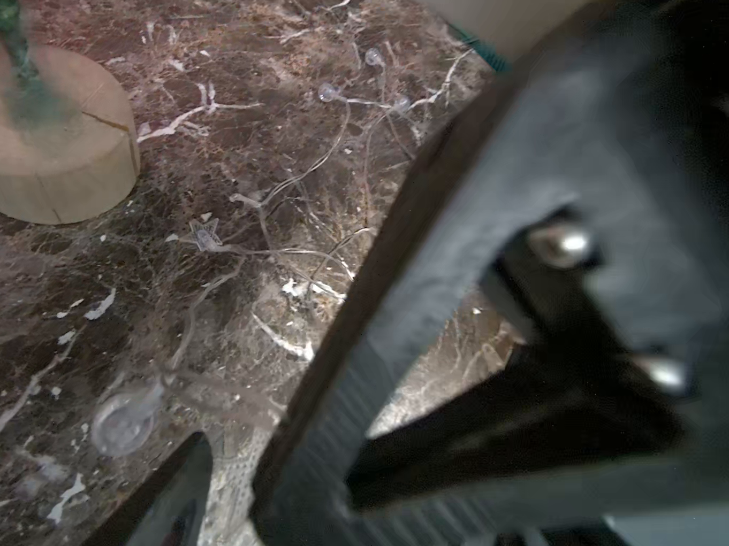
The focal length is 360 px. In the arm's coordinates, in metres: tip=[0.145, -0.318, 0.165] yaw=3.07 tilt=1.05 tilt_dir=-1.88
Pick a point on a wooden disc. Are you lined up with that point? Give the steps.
Wooden disc: at (50, 173)
Where the gripper would land, going straight down: (350, 449)
Error right in the picture ≈ -0.135 m
Error up in the picture ≈ 0.126 m
Picture right, in the arm's axes = (cos(yaw), sin(yaw)) = (cos(3.07), sin(3.07)) = (-0.997, 0.072)
Picture up, in the arm's axes = (-sin(yaw), cos(yaw)) = (-0.072, -0.997)
Move = error right · picture right + error up · picture up = -0.135 · (-0.997, 0.072) + 0.126 · (-0.072, -0.997) = (0.126, -0.135) m
New position = tip + move = (0.145, -0.318) + (0.126, -0.135) = (0.271, -0.453) m
Distance to move = √(0.126² + (-0.135)²) = 0.185 m
Lined up (within 0.02 m)? 0.185 ≥ 0.02, so no
